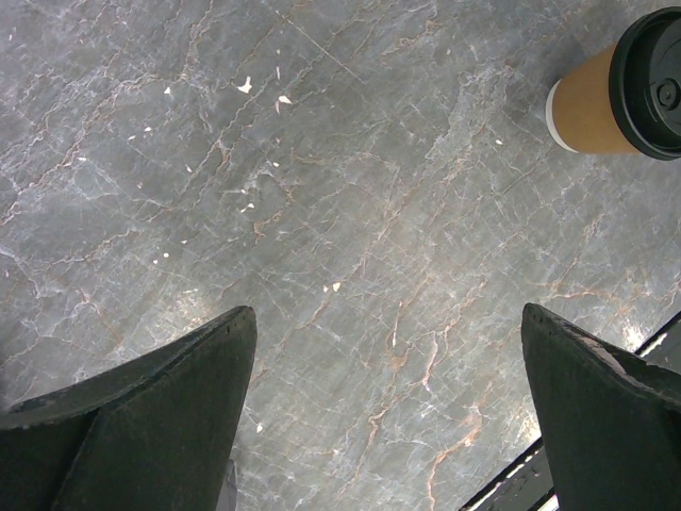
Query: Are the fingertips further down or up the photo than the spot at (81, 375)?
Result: Up
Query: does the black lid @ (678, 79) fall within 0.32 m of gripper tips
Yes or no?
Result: Yes
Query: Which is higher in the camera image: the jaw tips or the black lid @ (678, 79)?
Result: The black lid @ (678, 79)
